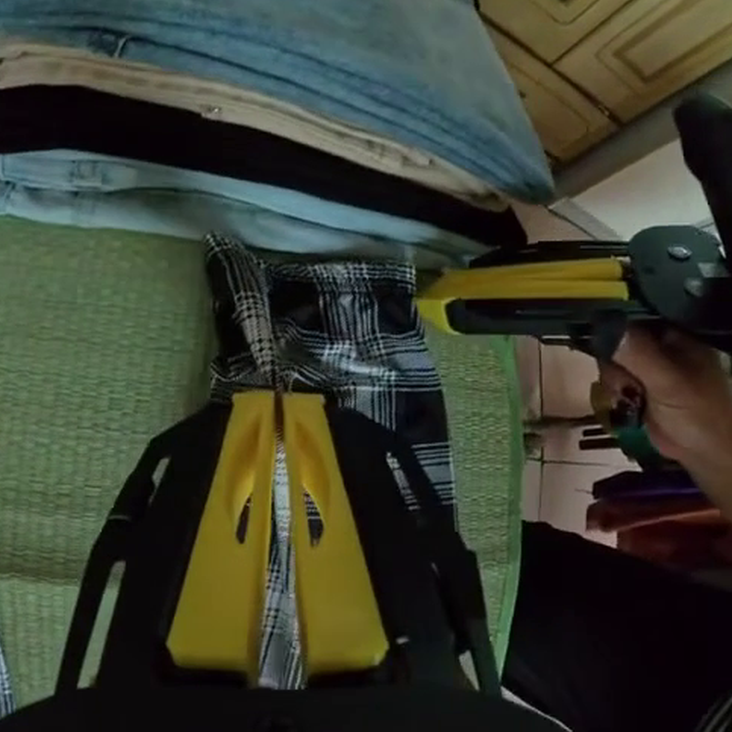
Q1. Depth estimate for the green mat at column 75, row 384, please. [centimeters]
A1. Close to 30.3 centimeters.

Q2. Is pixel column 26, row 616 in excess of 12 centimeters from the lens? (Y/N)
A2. Y.

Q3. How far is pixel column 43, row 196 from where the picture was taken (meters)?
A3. I'd say 0.297 meters.

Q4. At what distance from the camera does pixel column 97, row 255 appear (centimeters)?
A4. Its depth is about 32.8 centimeters.

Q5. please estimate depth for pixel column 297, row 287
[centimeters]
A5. Approximately 39.8 centimeters.

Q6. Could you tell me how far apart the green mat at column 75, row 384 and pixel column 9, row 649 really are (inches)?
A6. Around 9.8 inches, point to point.

